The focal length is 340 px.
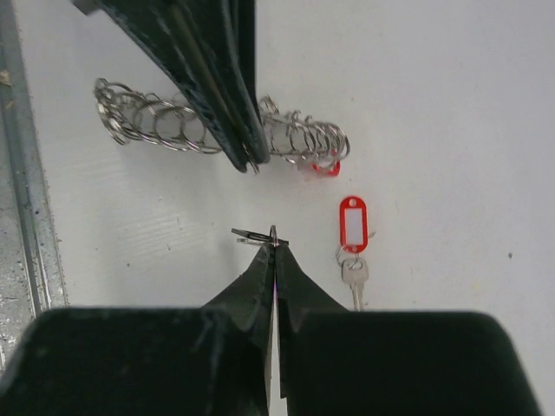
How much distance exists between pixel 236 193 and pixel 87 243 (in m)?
0.11

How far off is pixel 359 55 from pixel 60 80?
0.26 meters

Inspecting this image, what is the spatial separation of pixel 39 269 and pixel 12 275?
1.5 centimetres

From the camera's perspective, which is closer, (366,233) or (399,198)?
(366,233)

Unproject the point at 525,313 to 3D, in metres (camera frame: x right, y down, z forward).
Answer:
(0.243, 0.102, 0.330)

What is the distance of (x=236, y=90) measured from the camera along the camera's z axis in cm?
11.0

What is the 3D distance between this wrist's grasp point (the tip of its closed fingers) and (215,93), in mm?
71

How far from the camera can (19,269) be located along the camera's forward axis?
0.22 metres

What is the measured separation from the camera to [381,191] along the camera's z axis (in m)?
0.30

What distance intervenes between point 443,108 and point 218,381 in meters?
0.38

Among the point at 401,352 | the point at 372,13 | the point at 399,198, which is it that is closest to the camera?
the point at 401,352

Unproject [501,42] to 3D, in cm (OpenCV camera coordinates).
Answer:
(25.6, -19.3, 38.4)

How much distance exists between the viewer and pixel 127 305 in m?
0.23

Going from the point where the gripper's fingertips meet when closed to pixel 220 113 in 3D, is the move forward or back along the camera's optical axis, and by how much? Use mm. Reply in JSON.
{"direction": "back", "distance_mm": 35}

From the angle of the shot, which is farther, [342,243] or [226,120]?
[342,243]

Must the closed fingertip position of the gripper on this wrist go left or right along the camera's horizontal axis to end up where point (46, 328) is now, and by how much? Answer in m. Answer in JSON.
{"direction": "left", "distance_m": 0.022}

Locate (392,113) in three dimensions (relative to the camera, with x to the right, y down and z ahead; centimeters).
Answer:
(10.9, -9.2, 32.2)

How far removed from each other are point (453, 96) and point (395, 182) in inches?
4.97

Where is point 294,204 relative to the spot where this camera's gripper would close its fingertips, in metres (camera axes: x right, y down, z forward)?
(0.014, -0.022, 0.128)

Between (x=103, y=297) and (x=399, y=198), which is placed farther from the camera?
(x=399, y=198)

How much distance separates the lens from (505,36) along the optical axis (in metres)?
0.39

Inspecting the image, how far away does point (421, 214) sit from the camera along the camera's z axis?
31.2cm

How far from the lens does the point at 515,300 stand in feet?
1.08

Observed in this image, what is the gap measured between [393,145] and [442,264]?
120 millimetres

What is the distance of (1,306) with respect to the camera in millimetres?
211

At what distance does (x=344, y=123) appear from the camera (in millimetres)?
304

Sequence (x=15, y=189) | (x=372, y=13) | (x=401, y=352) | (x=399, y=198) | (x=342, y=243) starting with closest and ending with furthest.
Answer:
(x=401, y=352), (x=15, y=189), (x=342, y=243), (x=399, y=198), (x=372, y=13)
